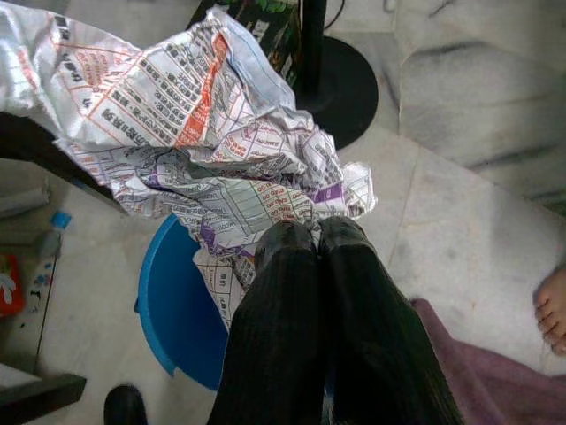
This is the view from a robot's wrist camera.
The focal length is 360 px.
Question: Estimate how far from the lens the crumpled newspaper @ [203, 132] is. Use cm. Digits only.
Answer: 10.1

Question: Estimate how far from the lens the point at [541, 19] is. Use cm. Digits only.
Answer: 83.7

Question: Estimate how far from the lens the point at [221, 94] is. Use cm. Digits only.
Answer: 10.5

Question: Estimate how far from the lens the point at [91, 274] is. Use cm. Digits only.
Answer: 70.9

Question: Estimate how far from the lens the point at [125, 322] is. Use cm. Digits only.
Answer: 67.6

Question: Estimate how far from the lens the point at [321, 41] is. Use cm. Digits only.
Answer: 62.2

